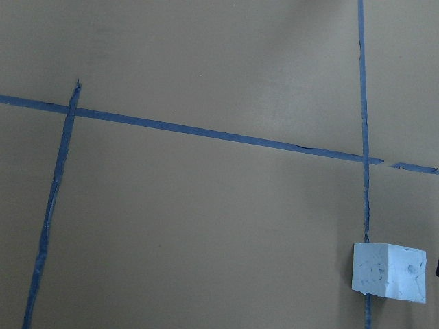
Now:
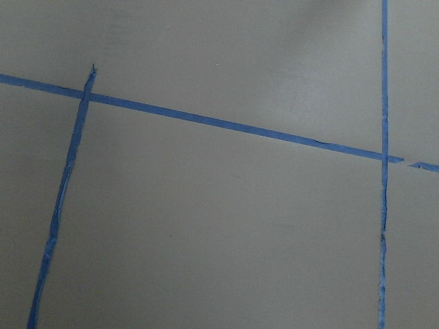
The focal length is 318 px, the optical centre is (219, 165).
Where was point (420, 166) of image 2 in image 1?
[399, 167]
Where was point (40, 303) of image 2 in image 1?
[32, 318]
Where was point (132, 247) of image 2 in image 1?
[122, 259]
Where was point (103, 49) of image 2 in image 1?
[87, 63]
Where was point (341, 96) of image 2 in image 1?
[322, 102]
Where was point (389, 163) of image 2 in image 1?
[371, 165]
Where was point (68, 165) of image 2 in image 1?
[56, 180]
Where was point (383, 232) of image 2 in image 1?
[367, 232]
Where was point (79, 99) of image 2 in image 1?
[64, 114]
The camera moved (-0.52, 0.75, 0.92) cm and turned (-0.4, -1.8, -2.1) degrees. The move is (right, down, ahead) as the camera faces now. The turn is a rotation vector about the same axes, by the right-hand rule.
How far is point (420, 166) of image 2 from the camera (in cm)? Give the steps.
Same point in image 1: (399, 167)
Lens distortion: small
Without the rotation = (399, 167) rotated by (0.4, 1.8, 2.1) degrees = (412, 172)
Parallax in x = 412 - 420 = -8 px, too small to triangulate
Estimated depth ~ 45.9 cm
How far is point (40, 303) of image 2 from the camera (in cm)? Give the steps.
Same point in image 1: (32, 318)
Lens distortion: small
Without the rotation = (32, 318) rotated by (0.4, 1.8, 2.1) degrees = (40, 306)
Parallax in y = 306 - 303 = 3 px, too small to triangulate
Estimated depth ~ 32.2 cm
